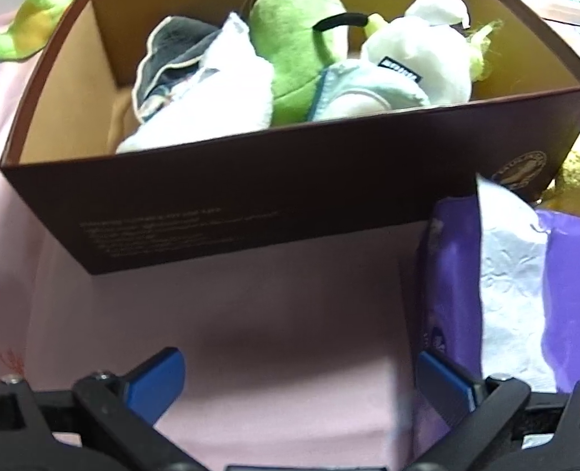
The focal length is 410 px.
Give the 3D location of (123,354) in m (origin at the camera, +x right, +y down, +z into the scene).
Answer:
(-0.098, 0.068, 0.220)

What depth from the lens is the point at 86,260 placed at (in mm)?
230

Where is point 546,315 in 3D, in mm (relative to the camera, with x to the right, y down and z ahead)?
(108, 33, 148)

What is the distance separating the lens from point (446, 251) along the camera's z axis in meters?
0.185

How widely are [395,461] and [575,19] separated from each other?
1.910 feet

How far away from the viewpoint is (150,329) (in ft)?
0.746

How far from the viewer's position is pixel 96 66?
0.951 ft

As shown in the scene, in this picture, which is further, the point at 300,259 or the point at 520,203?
the point at 300,259

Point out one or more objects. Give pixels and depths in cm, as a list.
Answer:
- grey cap [169,50]: 29.9 cm
- green plush doll [294,45]: 25.8 cm
- lime green plush [38,6]: 37.4 cm
- dark brown cardboard box [238,194]: 18.8 cm

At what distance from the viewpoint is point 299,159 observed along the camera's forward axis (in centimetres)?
17.2

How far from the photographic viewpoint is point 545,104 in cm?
16.9

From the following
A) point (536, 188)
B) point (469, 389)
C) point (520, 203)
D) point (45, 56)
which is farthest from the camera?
point (536, 188)

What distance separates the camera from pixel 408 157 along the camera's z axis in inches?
7.26

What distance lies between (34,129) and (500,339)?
0.800 feet

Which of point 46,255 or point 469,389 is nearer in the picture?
point 469,389

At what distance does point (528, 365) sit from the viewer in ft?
0.441

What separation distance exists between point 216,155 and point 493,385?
126 mm

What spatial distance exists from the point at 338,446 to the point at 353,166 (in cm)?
13.7
